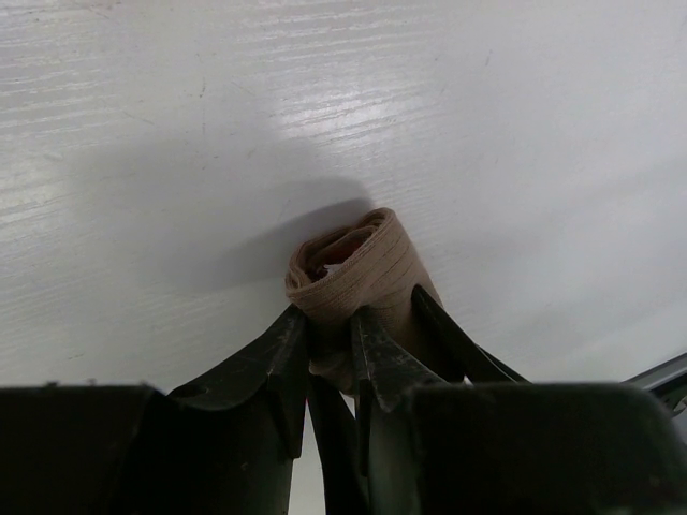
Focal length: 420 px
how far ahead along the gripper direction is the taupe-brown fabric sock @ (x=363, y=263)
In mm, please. approximately 7 mm
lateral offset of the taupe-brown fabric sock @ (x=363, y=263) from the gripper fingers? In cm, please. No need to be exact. 1 cm right
